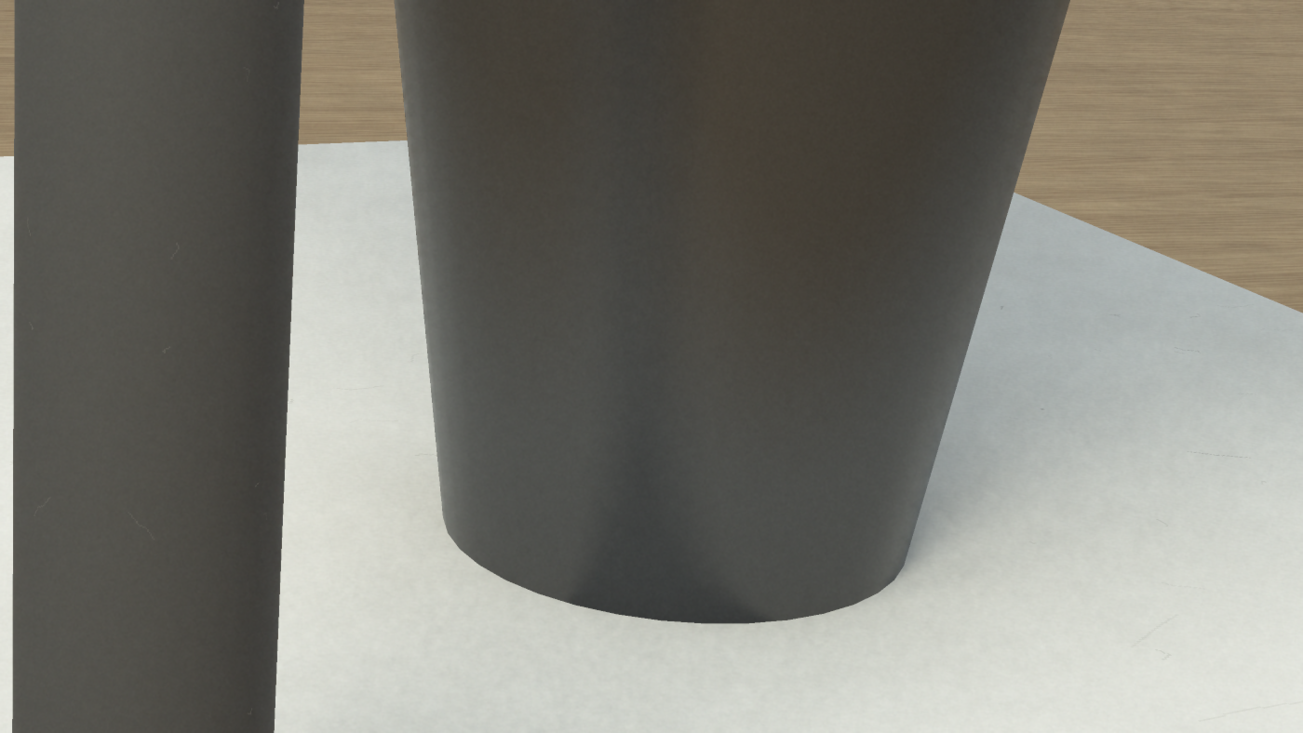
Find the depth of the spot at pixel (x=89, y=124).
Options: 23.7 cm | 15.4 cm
15.4 cm
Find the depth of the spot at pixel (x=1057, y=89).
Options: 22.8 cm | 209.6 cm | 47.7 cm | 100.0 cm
209.6 cm
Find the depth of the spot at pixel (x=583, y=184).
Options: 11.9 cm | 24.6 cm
24.6 cm
